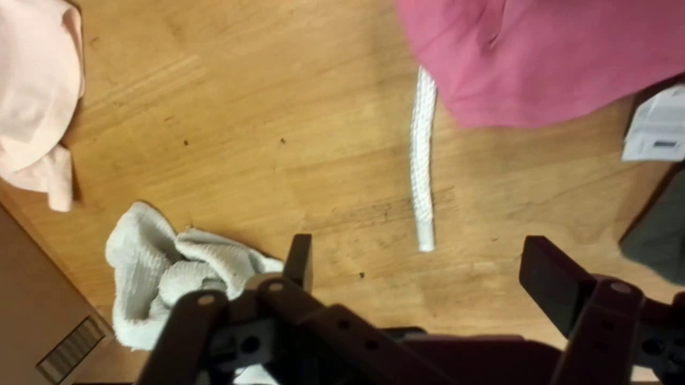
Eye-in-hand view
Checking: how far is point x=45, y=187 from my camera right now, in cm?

40.4 cm from the camera.

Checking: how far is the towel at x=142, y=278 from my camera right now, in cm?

36.6 cm from the camera.

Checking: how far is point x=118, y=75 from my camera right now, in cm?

32.9 cm from the camera.

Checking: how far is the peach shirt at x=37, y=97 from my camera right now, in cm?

33.4 cm from the camera.

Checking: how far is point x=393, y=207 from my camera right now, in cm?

32.3 cm from the camera.

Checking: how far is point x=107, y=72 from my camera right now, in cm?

33.1 cm from the camera.

